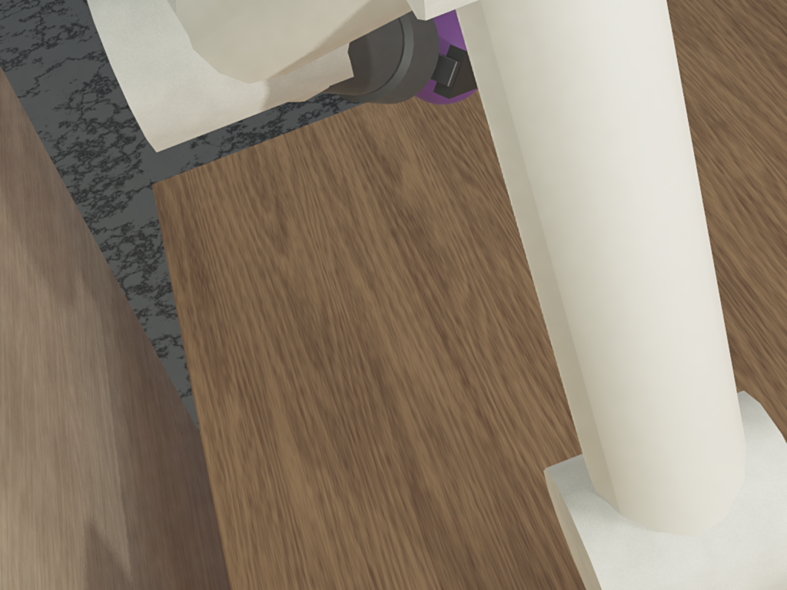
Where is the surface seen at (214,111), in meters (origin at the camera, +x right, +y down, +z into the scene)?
(-0.090, -0.092, 0.675)

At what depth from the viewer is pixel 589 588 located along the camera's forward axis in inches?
28.08

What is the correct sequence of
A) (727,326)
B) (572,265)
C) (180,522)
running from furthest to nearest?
1. (180,522)
2. (727,326)
3. (572,265)

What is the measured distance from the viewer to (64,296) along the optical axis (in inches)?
46.81

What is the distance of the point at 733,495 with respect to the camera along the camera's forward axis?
64.2 centimetres

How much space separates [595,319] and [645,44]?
0.12m

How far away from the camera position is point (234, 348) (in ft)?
3.83

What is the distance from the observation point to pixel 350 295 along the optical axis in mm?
1177

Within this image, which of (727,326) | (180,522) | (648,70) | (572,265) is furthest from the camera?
(180,522)

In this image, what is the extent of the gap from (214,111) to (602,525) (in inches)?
11.02

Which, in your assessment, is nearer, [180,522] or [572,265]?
[572,265]

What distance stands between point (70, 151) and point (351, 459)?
6.412ft

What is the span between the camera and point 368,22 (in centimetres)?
56.9

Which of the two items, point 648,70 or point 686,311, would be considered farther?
point 686,311

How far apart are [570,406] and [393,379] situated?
1.504ft

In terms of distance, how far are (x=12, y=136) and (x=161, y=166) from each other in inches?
57.56

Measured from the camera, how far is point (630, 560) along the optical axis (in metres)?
0.64

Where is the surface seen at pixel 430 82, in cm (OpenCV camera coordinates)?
(2.5, -14.4, 91.0)

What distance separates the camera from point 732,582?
65.0cm

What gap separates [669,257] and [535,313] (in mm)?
550

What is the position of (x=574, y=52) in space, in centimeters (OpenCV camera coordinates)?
(6.5, -8.7, 48.3)

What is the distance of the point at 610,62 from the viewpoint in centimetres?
48.8

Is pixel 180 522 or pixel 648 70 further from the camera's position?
pixel 180 522
